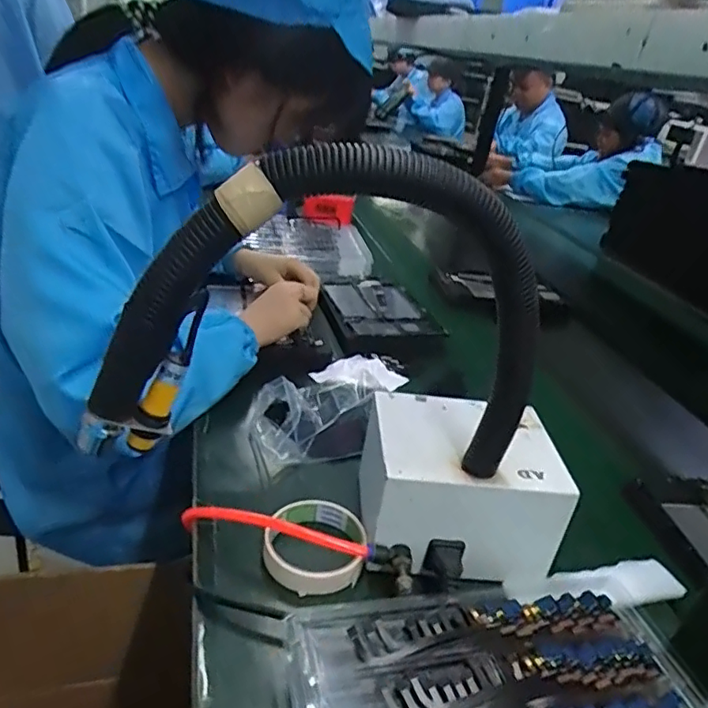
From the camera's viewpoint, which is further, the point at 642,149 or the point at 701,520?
the point at 642,149

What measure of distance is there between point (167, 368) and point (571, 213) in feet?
6.64

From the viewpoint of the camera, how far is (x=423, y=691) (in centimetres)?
36.4

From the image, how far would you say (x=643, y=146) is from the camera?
1977 mm

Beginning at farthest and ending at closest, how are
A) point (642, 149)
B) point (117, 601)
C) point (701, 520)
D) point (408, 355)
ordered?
point (642, 149)
point (408, 355)
point (117, 601)
point (701, 520)

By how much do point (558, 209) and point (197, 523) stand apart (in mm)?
1892

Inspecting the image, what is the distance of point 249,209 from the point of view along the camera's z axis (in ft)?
1.03

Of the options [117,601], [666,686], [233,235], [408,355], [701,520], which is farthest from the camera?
[408,355]

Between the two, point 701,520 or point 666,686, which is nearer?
point 666,686

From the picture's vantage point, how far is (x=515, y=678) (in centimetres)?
38.1

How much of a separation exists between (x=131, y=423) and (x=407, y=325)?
59.1 centimetres

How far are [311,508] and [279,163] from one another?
327mm

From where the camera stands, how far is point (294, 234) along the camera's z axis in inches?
45.56

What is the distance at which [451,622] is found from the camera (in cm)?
41.0

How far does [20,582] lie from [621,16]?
2.791 ft

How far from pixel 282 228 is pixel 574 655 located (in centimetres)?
93.3

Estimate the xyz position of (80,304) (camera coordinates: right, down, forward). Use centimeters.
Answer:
(-27.0, -4.9, 58.0)

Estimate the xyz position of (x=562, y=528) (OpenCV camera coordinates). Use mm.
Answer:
(167, 139, 470)

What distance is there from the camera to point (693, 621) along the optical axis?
1.398 ft

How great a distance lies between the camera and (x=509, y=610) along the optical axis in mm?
429

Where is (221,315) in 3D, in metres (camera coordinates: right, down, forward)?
(-0.164, -0.047, 0.726)

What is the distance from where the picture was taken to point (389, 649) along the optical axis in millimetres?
388
